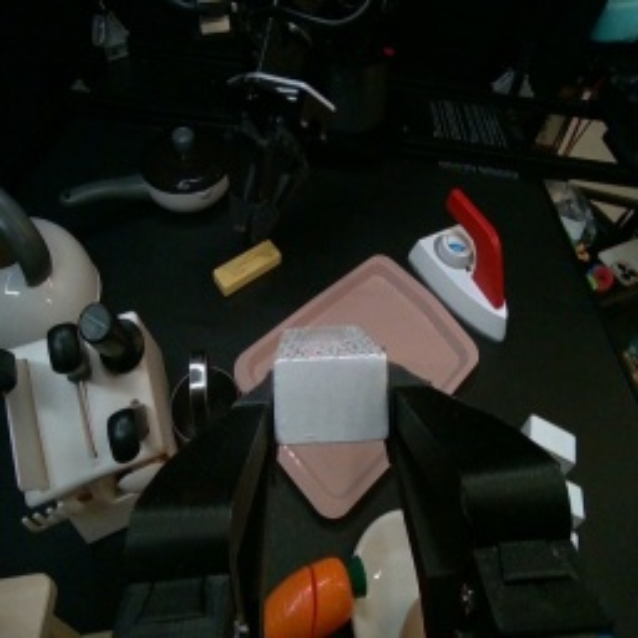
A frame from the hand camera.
Determine whether the spot at (549, 439) is positioned farther from the camera than the spot at (402, 307).
no
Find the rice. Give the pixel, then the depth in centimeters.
no rice visible
distance camera the spot at (123, 41)
about 77.0 centimetres
Where in the image do you see a pink plate, and how far from the camera (in centimeters)?
(422, 350), 41.8 centimetres
